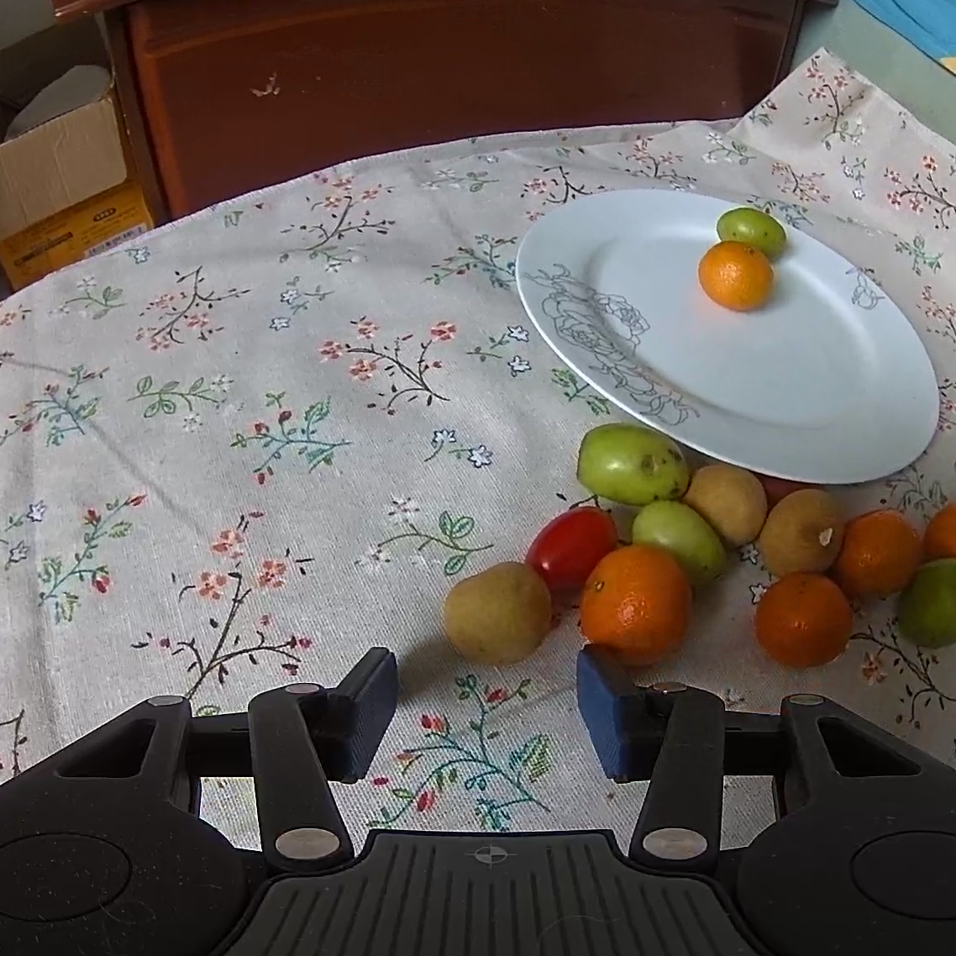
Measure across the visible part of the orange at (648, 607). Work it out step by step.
True size ≈ 3.0 cm
Edges: (585, 585), (688, 622)
Size in the image = √((688 − 585)² + (622 − 585)²) = 109 px
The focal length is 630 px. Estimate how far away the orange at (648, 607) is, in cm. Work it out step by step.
Distance = focal length × true size ÷ size in the image = 630 × 3.0 ÷ 109 = 17.3 cm
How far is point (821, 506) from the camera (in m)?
0.179
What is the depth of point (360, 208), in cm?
29.6
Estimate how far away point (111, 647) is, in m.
0.168
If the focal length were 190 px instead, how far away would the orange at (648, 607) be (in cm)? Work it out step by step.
Distance = focal length × true size ÷ size in the image = 190 × 3.0 ÷ 109 = 5.2 cm
